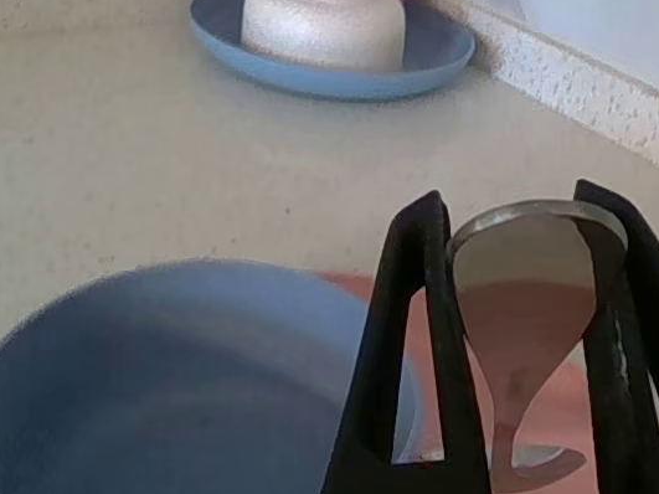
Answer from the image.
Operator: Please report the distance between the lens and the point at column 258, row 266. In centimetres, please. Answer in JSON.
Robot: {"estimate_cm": 24.4}
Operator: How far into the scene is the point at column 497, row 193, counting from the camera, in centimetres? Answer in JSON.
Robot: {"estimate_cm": 44.9}
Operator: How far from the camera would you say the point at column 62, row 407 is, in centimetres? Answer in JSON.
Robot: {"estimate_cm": 23.7}
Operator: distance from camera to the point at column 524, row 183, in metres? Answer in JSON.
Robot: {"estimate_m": 0.468}
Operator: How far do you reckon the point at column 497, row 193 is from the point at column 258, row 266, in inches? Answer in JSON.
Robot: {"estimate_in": 9.4}
